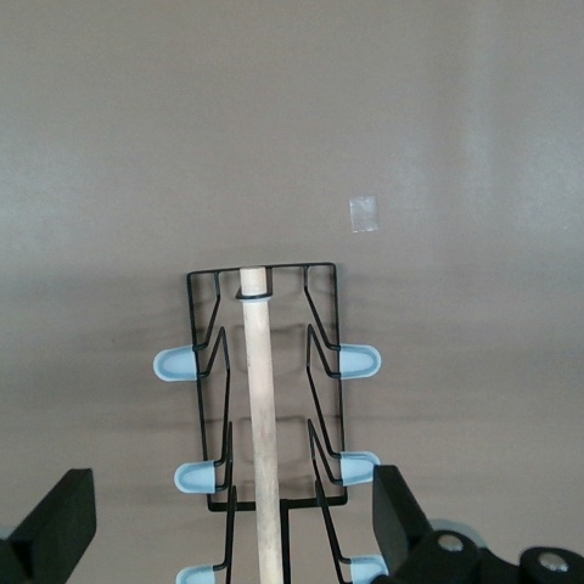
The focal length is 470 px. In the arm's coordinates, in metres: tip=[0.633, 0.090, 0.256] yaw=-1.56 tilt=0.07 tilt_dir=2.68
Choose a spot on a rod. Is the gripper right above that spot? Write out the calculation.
Rod: pixel (252, 276)
Spot straight below the gripper: (252, 385)
Error right in the picture ≈ 0.002 m
Error up in the picture ≈ 0.059 m
Picture right, in the arm's axes = (cos(yaw), sin(yaw)) = (cos(-1.56), sin(-1.56)) = (0.011, -1.000)
Picture up, in the arm's axes = (-sin(yaw), cos(yaw)) = (1.000, 0.011)
Move = error right × picture right + error up × picture up = 0.002 × (0.011, -1.000) + 0.059 × (1.000, 0.011) = (0.059, -0.001) m
Goal = tip + move = (0.633, 0.090) + (0.059, -0.001) = (0.692, 0.089) m
Distance to move = √(0.059² + (-0.001)²) = 0.059 m
Lined up (within 0.02 m)? 0.059 ≥ 0.02, so no
